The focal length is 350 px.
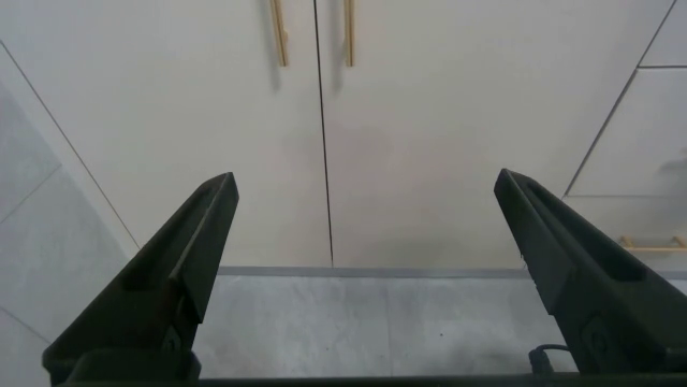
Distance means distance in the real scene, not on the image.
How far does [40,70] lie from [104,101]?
0.268ft

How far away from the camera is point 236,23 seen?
41.1 cm

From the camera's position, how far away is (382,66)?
1.446 feet

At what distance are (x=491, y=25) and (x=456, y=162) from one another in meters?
0.204

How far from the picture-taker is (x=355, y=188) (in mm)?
590

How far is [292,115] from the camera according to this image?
496 millimetres

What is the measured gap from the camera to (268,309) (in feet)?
2.670

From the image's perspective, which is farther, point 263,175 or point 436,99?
point 263,175

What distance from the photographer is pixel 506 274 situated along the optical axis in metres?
0.830

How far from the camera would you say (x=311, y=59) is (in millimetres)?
438

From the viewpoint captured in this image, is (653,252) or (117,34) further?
(653,252)

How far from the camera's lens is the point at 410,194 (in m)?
0.594

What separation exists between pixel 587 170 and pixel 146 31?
2.164 feet

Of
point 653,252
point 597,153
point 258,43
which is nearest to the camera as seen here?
point 258,43

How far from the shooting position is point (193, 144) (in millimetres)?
539

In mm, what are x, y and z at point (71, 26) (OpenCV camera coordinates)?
(-332, -209, 424)

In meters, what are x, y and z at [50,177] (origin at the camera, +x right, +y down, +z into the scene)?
(-0.486, -0.032, 0.576)

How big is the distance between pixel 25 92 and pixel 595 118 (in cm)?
80.7

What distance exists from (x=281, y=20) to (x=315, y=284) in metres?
0.617

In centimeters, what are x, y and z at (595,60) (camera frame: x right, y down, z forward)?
(31.4, -16.9, 42.8)

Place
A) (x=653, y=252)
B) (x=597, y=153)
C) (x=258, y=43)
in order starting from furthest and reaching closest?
1. (x=653, y=252)
2. (x=597, y=153)
3. (x=258, y=43)

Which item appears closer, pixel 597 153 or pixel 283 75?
pixel 283 75

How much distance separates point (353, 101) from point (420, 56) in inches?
4.04
